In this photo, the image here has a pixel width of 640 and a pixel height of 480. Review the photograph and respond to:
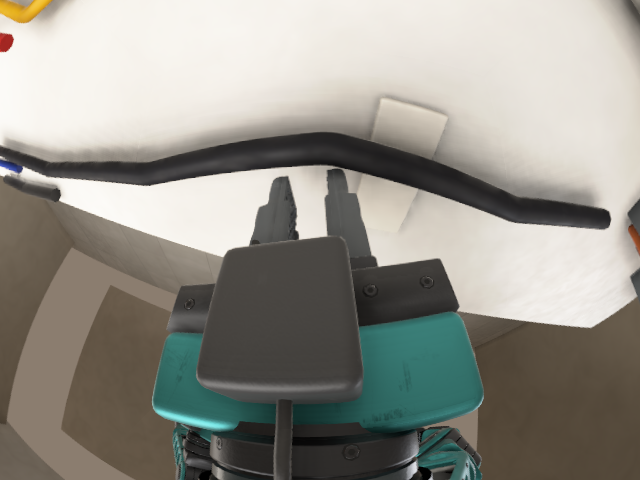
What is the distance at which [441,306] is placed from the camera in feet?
0.201

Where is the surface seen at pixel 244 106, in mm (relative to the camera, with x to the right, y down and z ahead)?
(-54, -95, 148)

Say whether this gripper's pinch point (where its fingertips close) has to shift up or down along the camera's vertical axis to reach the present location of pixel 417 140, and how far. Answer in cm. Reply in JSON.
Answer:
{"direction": "up", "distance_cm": 3.6}

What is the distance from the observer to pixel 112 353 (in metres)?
2.754

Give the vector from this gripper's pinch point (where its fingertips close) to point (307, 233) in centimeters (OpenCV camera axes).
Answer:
(-0.7, 2.6, 9.0)

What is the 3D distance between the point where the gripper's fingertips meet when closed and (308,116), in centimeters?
5.2

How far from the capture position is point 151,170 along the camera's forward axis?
15.8 cm

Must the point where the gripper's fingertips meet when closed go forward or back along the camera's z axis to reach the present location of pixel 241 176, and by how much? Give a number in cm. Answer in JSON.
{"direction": "forward", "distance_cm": 4.4}

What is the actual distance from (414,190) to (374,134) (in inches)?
2.27

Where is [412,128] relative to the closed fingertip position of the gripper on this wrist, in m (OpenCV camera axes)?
(0.067, -0.041, -0.014)

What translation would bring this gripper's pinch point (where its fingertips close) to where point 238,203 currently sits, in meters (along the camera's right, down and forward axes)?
(-0.073, -0.003, 0.070)

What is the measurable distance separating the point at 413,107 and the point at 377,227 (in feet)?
0.374

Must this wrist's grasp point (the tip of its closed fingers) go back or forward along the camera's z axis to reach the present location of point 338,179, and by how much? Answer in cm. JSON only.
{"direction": "back", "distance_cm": 2.2}

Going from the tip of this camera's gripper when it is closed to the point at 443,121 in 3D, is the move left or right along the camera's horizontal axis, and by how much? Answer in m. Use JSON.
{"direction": "right", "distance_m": 0.087}

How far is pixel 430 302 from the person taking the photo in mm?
63

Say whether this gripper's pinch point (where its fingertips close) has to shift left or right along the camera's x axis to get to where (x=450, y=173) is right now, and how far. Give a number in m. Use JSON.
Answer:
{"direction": "right", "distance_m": 0.088}

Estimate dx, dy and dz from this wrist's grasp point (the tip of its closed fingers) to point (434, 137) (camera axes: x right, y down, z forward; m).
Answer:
(0.084, -0.037, -0.013)

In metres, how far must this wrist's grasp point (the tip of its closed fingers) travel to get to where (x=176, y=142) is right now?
0.133

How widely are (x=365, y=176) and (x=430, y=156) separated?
0.051 metres

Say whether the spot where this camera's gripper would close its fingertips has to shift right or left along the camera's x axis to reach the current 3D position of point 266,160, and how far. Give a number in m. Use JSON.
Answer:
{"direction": "left", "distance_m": 0.027}
